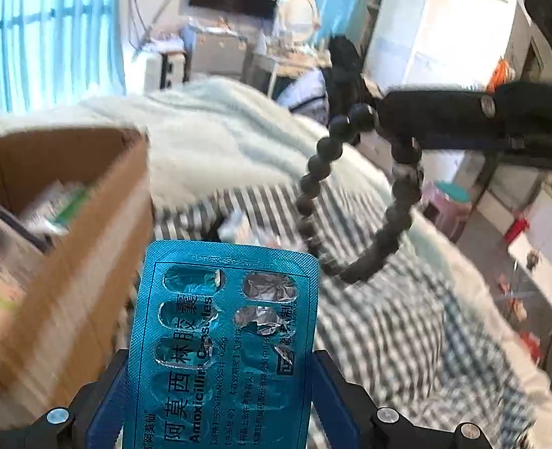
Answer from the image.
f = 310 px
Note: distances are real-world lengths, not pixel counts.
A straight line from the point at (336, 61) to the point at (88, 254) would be 290.5 centimeters long.
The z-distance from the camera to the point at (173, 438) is 8.0 centimeters.
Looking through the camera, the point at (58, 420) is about 5.1 centimeters away.
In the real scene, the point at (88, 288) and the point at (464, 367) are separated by 42.5 centimeters, point to point.
